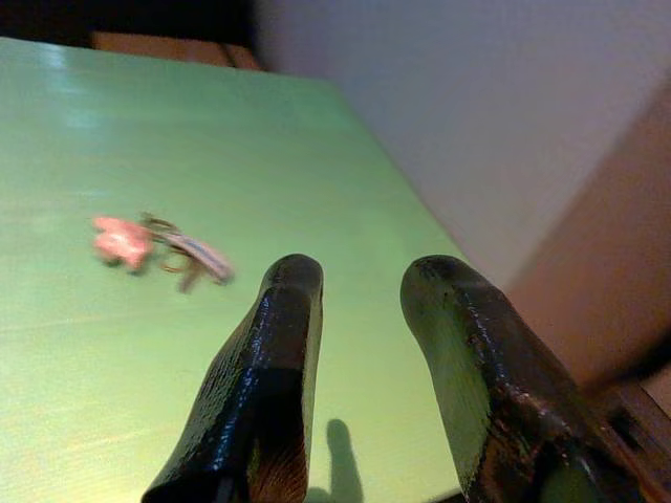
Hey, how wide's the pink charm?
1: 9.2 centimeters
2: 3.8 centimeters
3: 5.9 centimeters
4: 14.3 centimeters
2
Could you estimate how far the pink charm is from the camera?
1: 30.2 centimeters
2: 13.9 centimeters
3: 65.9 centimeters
1
